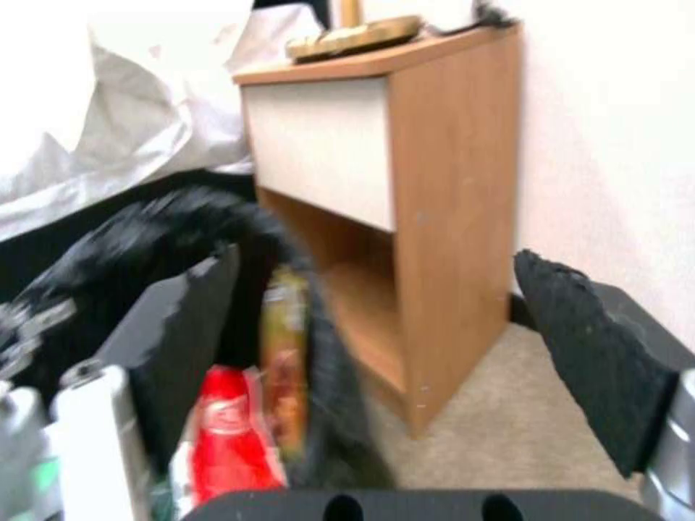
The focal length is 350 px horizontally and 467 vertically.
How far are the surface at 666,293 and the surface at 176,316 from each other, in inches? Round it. That's roughly 27 inches.
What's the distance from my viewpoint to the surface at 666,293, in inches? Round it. 21 inches.
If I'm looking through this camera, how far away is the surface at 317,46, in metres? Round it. Roughly 0.52 metres.
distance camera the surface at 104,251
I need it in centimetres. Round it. About 32 centimetres.
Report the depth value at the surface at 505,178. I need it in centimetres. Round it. 62 centimetres.
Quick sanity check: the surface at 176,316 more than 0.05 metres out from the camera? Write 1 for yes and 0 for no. 1
